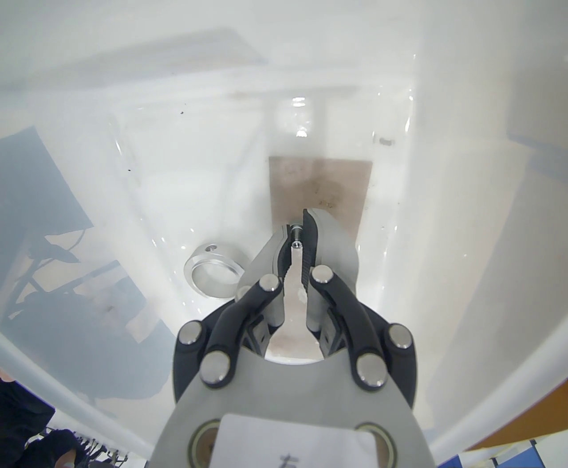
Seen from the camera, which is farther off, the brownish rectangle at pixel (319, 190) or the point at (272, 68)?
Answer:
Looks like the brownish rectangle at pixel (319, 190).
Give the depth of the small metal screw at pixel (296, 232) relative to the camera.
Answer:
Its depth is about 12.5 centimeters.
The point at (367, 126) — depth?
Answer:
Close to 11.3 centimeters.
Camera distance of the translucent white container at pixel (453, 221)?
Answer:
About 14.2 centimeters from the camera.
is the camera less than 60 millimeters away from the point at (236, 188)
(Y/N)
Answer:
N.
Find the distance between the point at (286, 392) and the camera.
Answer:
It's 5.4 centimeters away.
